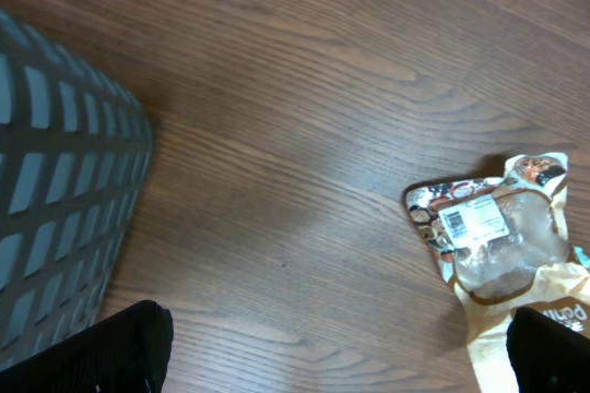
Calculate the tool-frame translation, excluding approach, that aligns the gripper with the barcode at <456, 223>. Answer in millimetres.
108 right, 90 down

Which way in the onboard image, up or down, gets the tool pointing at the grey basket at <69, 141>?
up

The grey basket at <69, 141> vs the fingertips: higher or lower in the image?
higher

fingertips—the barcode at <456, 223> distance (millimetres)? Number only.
252

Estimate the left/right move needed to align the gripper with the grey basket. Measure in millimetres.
130 left

